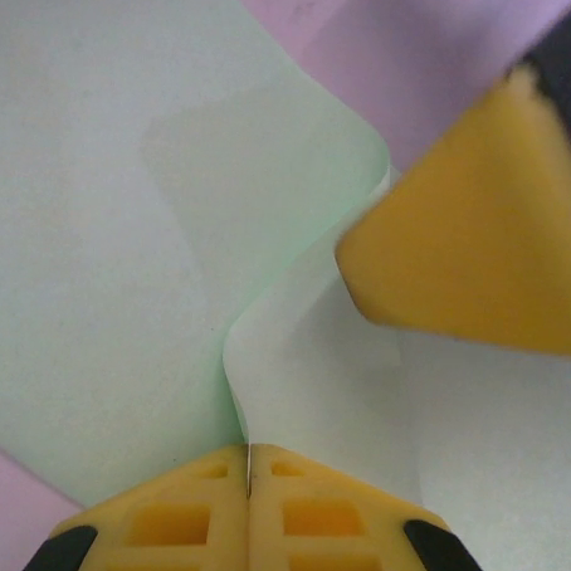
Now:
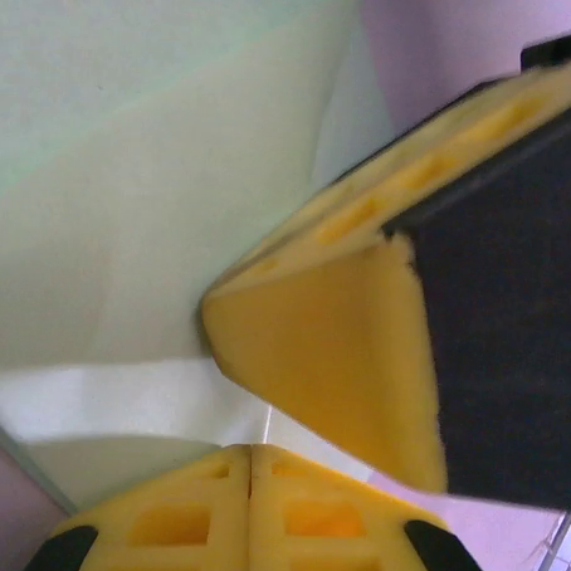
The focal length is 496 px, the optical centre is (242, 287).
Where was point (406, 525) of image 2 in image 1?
on the gripper
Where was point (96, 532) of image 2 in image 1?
on the gripper
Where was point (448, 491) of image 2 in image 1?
moved
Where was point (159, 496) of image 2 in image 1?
on the gripper
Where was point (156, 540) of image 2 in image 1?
on the gripper
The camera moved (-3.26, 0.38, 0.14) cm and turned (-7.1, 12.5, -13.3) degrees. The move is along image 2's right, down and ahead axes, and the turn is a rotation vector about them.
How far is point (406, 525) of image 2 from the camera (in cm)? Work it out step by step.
In image 1: it moves with the camera, so can't triangulate
Depth ≈ 6.3 cm
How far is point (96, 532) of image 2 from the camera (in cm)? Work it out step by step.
In image 1: it moves with the camera, so can't triangulate
Depth ≈ 6.2 cm
